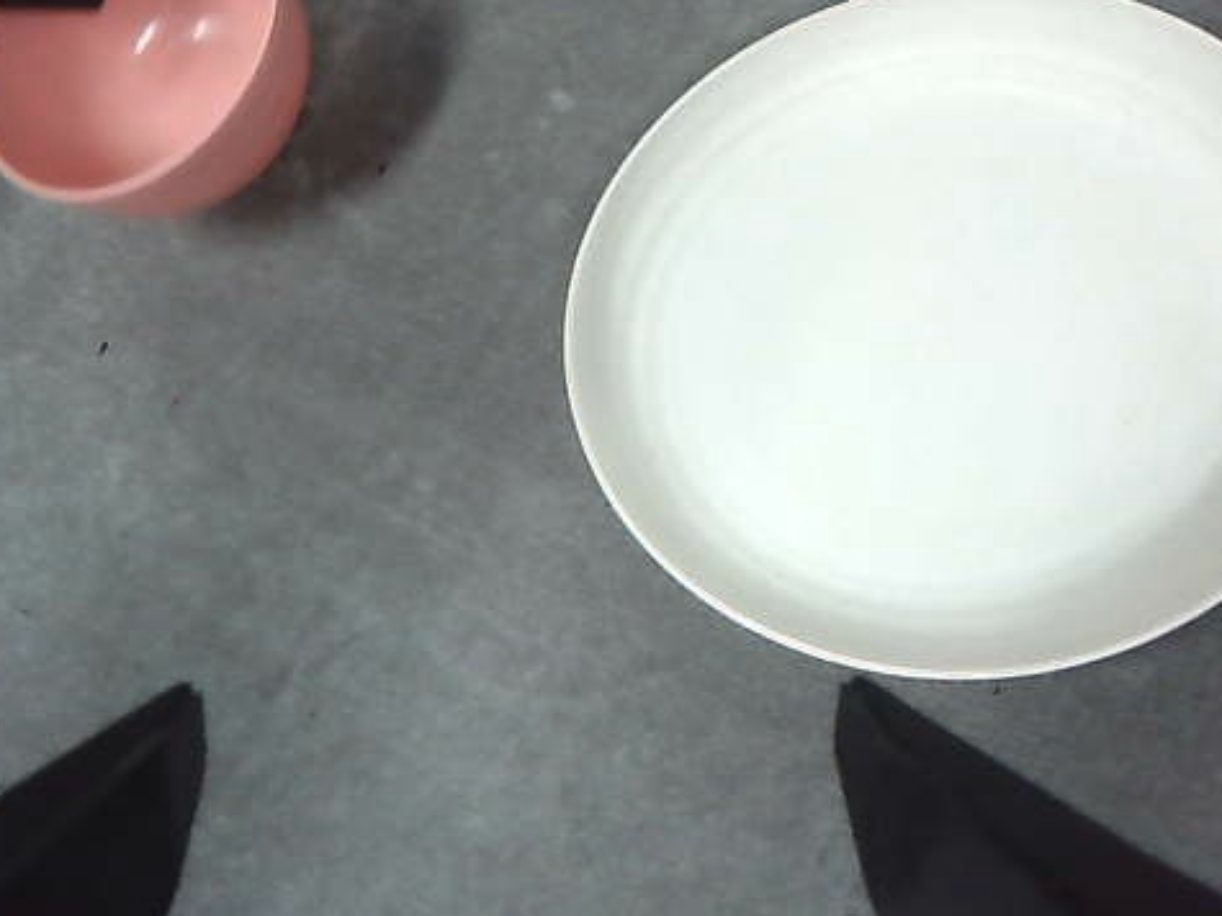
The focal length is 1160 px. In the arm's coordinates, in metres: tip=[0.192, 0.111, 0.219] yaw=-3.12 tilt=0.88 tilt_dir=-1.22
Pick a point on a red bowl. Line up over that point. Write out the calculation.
Red bowl: pixel (153, 45)
Where the gripper would land: (805, 883)
Gap right in the picture ≈ -0.208 m
Gap up in the picture ≈ 0.299 m
Picture right, in the arm's axes = (cos(yaw), sin(yaw)) = (cos(-3.12), sin(-3.12)) = (-1.000, -0.022)
Picture up, in the arm's axes = (-sin(yaw), cos(yaw)) = (0.022, -1.000)
Move = gap right · picture right + gap up · picture up = -0.208 · (-1.000, -0.022) + 0.299 · (0.022, -1.000) = (0.215, -0.294) m
Goal = tip + move = (0.192, 0.111) + (0.215, -0.294) = (0.407, -0.183) m
Length of the move = √(0.215² + (-0.294)²) = 0.364 m
Lined up already (within 0.02 m)? 0.364 ≥ 0.02, so no
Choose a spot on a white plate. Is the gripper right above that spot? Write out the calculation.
White plate: pixel (950, 320)
Where the gripper would land: (805, 883)
Gap right in the picture ≈ 0.055 m
Gap up in the picture ≈ 0.145 m
Picture right, in the arm's axes = (cos(yaw), sin(yaw)) = (cos(-3.12), sin(-3.12)) = (-1.000, -0.022)
Picture up, in the arm's axes = (-sin(yaw), cos(yaw)) = (0.022, -1.000)
Move = gap right · picture right + gap up · picture up = 0.055 · (-1.000, -0.022) + 0.145 · (0.022, -1.000) = (-0.052, -0.146) m
Goal = tip + move = (0.192, 0.111) + (-0.052, -0.146) = (0.140, -0.035) m
Length of the move = √((-0.052)² + (-0.146)²) = 0.155 m
Lined up (within 0.02 m)? 0.155 ≥ 0.02, so no
